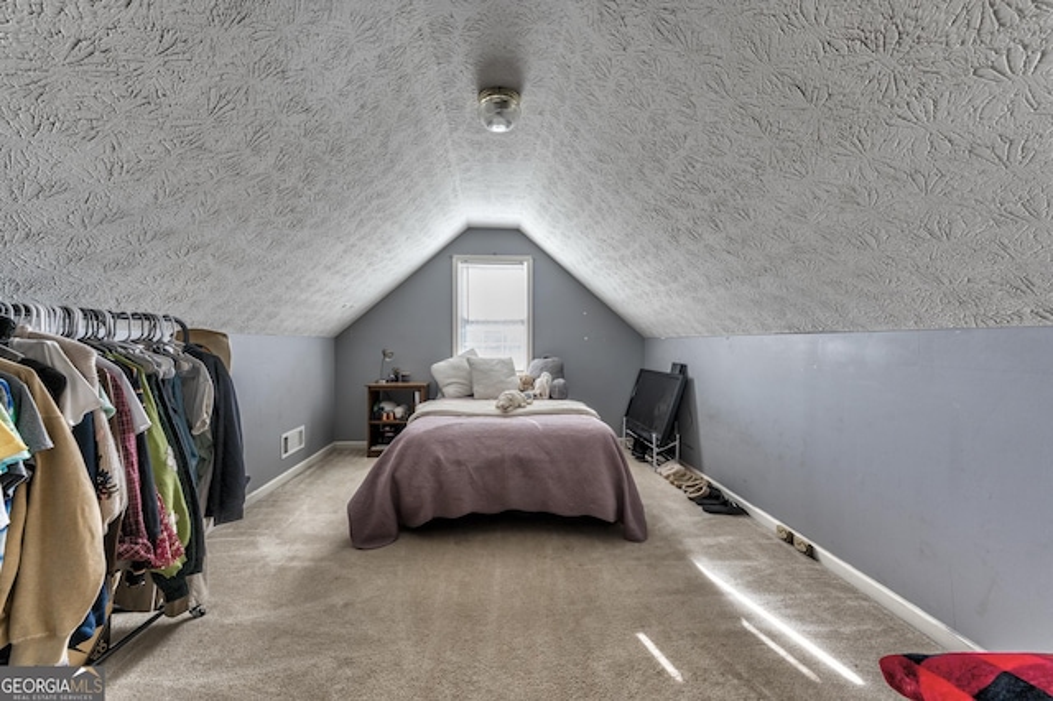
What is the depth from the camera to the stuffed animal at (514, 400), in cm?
308.0
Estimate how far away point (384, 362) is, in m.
4.703
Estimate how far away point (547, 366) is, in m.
4.582
